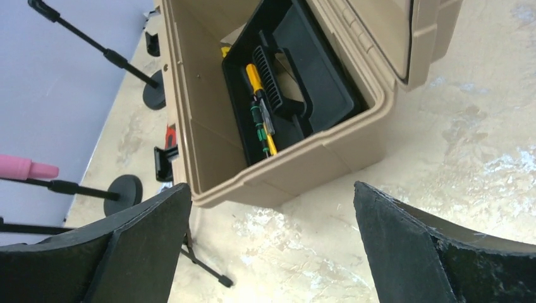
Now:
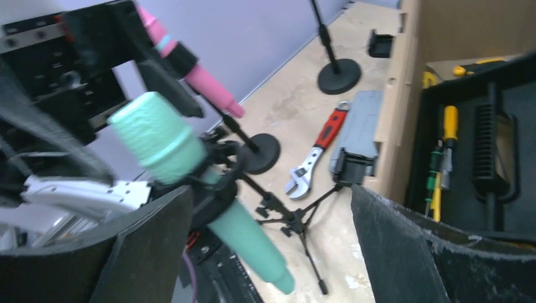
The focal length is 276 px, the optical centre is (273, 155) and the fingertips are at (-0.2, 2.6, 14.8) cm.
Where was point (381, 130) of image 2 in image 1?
[170, 113]
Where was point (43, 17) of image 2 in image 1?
out of view
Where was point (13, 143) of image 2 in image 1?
out of view
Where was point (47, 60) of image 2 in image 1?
out of view
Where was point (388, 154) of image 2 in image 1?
[182, 131]
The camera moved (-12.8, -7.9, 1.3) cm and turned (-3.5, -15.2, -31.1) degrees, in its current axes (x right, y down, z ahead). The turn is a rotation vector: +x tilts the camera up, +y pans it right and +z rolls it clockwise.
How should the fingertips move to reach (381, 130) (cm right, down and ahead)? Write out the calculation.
In image 1: (170, 113)
Lens distortion: small
Without the rotation = (170, 113) rotated by (3.5, 15.2, 31.1) degrees = (282, 72)
Shift in x = 282 - 381 = -99 px
Pixels from centre = 282 - 273 = 9 px
Depth = (focal length * move right - pixels from centre * move ahead) / shift = (276 * (-12.8) - 9 * 1.3) / (-99) = (-3532.8 - 11.7) / (-99) = -3544.5 / (-99) = 35.8 cm
Right of the camera ~ 14.2 cm
Down from the camera ~ -3.2 cm
Offset = (right, down, depth) - fingertips = (14.2, -3.2, 35.8) - (-0.2, 2.6, 14.8) = (14.4, -5.8, 21.0) cm
Between the fingers? no
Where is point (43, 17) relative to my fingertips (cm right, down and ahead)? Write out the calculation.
In image 1: out of view, so can't triangulate
Estimated depth ~ 21.0 cm
Right of the camera ~ -17.8 cm
Down from the camera ~ -10.6 cm
Offset = (right, down, depth) - fingertips = (-17.8, -10.6, 21.0) - (-0.2, 2.6, 14.8) = (-17.6, -13.2, 6.2) cm
Between the fingers? no
